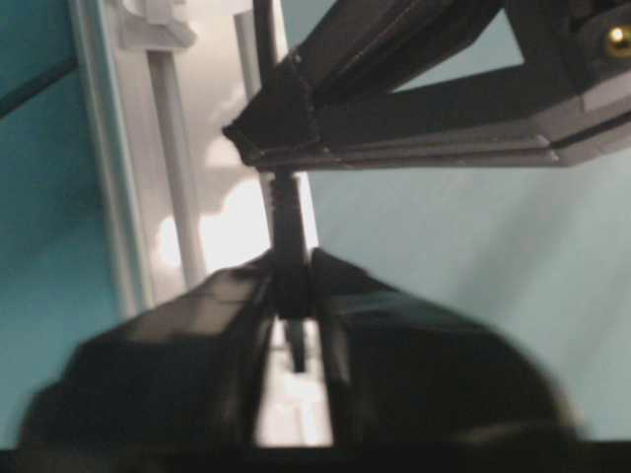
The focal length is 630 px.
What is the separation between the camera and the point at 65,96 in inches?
7.49

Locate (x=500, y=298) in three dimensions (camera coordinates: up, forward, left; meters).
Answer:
(-0.031, 0.295, -0.092)

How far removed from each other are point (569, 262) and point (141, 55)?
9.70 inches

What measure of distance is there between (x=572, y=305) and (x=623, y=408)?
74 mm

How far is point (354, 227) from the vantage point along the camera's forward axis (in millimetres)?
250

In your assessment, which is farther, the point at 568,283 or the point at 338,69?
the point at 568,283

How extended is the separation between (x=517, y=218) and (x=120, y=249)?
0.198m

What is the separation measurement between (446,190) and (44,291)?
173mm

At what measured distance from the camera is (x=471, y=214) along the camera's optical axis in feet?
0.943

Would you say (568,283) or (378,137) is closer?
(378,137)

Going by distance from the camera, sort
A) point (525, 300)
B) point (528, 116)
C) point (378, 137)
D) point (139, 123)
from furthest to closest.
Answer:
point (525, 300) > point (139, 123) > point (378, 137) > point (528, 116)

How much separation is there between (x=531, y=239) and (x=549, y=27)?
0.228 meters

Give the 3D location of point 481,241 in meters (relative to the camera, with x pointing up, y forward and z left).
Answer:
(-0.005, 0.290, -0.082)

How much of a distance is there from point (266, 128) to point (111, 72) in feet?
0.184

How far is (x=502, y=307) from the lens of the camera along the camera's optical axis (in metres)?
0.296

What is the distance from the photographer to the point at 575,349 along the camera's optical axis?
1.067 ft

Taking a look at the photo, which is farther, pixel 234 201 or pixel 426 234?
pixel 426 234

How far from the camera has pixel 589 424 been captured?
328 millimetres

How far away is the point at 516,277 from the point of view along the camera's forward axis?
30.2 cm

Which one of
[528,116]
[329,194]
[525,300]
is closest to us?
[528,116]

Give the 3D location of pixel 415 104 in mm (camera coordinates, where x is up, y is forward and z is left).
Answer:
(23, 116, -21)

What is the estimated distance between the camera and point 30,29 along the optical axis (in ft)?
0.610

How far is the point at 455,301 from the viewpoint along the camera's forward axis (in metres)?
0.279
